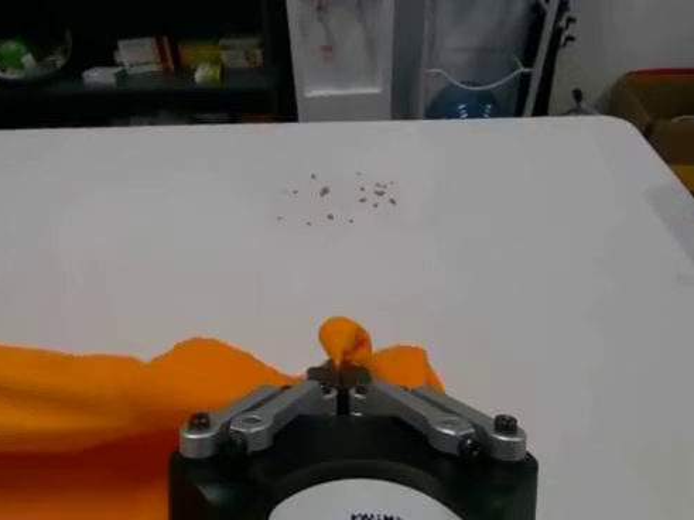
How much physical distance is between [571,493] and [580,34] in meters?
1.803

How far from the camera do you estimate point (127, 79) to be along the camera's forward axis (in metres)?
1.600

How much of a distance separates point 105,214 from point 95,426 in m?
0.287

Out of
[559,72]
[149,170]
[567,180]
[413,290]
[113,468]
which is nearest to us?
[113,468]

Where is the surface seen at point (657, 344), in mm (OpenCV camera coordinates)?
(208, 56, 323)

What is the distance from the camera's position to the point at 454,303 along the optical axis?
1.166ft

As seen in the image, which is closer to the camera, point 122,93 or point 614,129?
point 614,129

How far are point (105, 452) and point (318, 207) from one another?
27.6 cm

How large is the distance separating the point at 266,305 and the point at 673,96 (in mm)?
1905

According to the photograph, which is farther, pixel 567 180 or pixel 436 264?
pixel 567 180

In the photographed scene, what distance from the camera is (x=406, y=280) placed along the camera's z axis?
374 millimetres

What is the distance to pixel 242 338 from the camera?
0.337m

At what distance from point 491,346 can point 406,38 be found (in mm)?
1557

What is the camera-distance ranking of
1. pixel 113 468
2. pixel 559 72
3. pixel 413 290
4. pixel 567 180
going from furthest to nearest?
1. pixel 559 72
2. pixel 567 180
3. pixel 413 290
4. pixel 113 468

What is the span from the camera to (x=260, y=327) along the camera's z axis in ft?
1.129

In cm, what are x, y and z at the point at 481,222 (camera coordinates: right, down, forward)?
(11.9, -3.3, 42.3)

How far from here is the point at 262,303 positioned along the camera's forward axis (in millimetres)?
361

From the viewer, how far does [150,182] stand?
49.6 cm

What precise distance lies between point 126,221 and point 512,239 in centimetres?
36.3

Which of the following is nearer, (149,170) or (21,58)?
(149,170)

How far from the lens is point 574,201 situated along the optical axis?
440 mm

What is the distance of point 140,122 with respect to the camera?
5.524 ft

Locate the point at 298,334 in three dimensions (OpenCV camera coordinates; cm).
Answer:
(-3.6, 5.4, 33.8)
